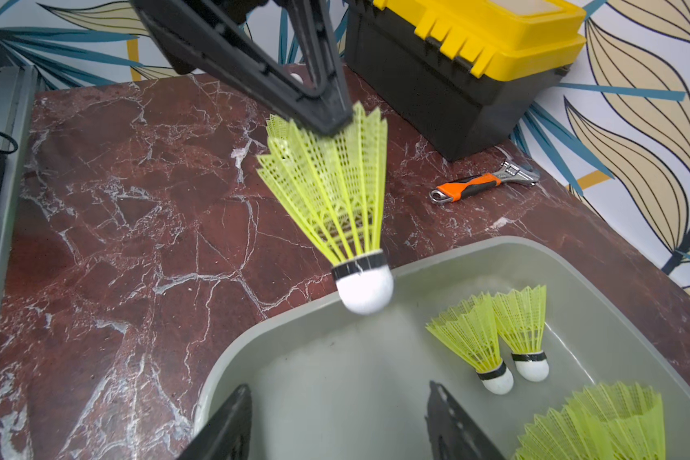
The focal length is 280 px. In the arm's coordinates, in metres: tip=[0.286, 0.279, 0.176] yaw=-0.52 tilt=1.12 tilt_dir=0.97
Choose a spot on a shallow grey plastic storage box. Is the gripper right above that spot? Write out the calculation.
Shallow grey plastic storage box: pixel (338, 371)
Spot straight below the gripper: (308, 436)
Error right in the image ≈ 0.023 m
Error up in the image ≈ 0.047 m
Image right, in the arm's axes = (cos(yaw), sin(yaw)) = (cos(-0.52), sin(-0.52)) = (0.868, -0.497)
Image up, in the arm's axes = (-sin(yaw), cos(yaw)) = (0.497, 0.868)
Move = error right · image right + error up · image up = 0.023 · (0.868, -0.497) + 0.047 · (0.497, 0.868) = (0.043, 0.029) m
Goal = tip + move = (0.286, 0.279) + (0.043, 0.029) = (0.329, 0.308) m
Length of the move = √(0.043² + 0.029²) = 0.052 m
Lined up (within 0.02 m)? 0.052 ≥ 0.02, so no
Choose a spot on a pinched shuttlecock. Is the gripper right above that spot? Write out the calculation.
Pinched shuttlecock: pixel (520, 306)
Spot straight below the gripper: (308, 436)
Error right in the image ≈ 0.185 m
Error up in the image ≈ 0.093 m
Image right, in the arm's axes = (cos(yaw), sin(yaw)) = (cos(-0.52), sin(-0.52)) = (0.868, -0.497)
Image up, in the arm's axes = (-sin(yaw), cos(yaw)) = (0.497, 0.868)
Move = error right · image right + error up · image up = 0.185 · (0.868, -0.497) + 0.093 · (0.497, 0.868) = (0.207, -0.011) m
Goal = tip + move = (0.286, 0.279) + (0.207, -0.011) = (0.493, 0.268) m
Length of the move = √(0.207² + (-0.011)²) = 0.207 m
Lined up (within 0.02 m)? 0.207 ≥ 0.02, so no
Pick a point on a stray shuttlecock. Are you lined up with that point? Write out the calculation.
Stray shuttlecock: pixel (563, 457)
Spot straight below the gripper: (308, 436)
Error right in the image ≈ 0.213 m
Error up in the image ≈ -0.012 m
Image right, in the arm's axes = (cos(yaw), sin(yaw)) = (cos(-0.52), sin(-0.52)) = (0.868, -0.497)
Image up, in the arm's axes = (-sin(yaw), cos(yaw)) = (0.497, 0.868)
Move = error right · image right + error up · image up = 0.213 · (0.868, -0.497) + (-0.012) · (0.497, 0.868) = (0.179, -0.116) m
Goal = tip + move = (0.286, 0.279) + (0.179, -0.116) = (0.465, 0.163) m
Length of the move = √(0.179² + (-0.116)²) = 0.213 m
Lined up (within 0.02 m)? 0.213 ≥ 0.02, so no
